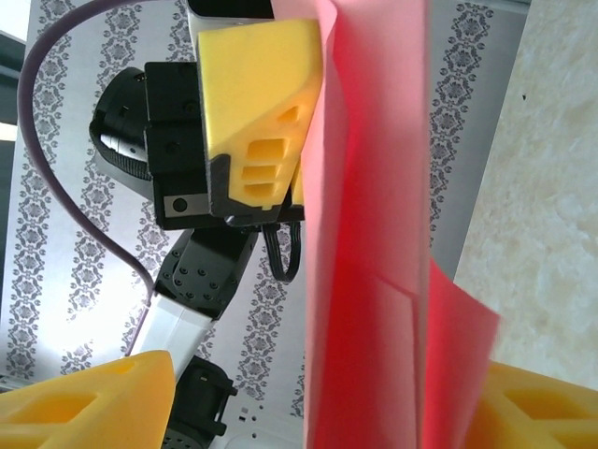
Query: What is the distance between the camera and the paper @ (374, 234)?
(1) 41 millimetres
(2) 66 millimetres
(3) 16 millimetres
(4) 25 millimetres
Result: (2) 66 millimetres
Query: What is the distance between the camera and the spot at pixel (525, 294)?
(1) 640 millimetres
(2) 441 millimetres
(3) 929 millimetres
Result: (2) 441 millimetres
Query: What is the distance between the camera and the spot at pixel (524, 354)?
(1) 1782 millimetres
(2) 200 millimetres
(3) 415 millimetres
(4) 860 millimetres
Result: (3) 415 millimetres
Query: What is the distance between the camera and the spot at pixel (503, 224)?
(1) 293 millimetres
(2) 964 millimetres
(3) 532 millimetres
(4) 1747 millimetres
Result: (3) 532 millimetres
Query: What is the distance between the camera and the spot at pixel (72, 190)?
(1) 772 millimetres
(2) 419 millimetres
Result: (1) 772 millimetres
